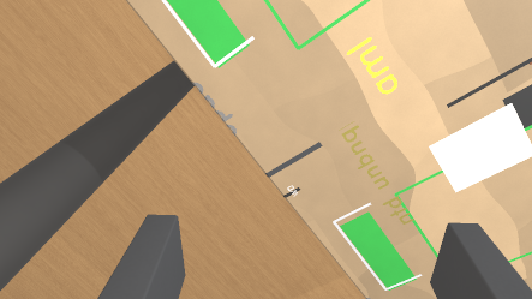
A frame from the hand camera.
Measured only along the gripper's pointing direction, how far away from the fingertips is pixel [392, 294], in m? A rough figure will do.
I'd say 0.16 m.
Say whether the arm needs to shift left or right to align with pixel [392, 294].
It's right for pixel [392, 294].
